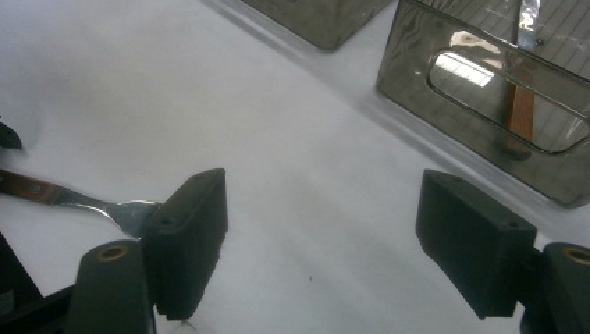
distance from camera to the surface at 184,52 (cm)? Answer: 25.0 centimeters.
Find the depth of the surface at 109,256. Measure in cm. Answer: 6.3 centimeters.
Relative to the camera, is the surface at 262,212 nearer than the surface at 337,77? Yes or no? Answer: Yes.
